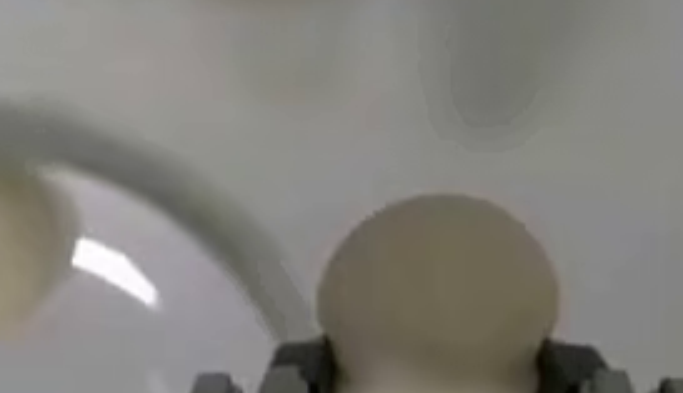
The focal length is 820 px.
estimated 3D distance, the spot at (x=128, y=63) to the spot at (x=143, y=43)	0.011 m
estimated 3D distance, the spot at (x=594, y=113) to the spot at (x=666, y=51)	0.057 m
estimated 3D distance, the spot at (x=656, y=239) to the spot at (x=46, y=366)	0.313 m
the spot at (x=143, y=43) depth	0.381 m
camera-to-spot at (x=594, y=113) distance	0.422 m
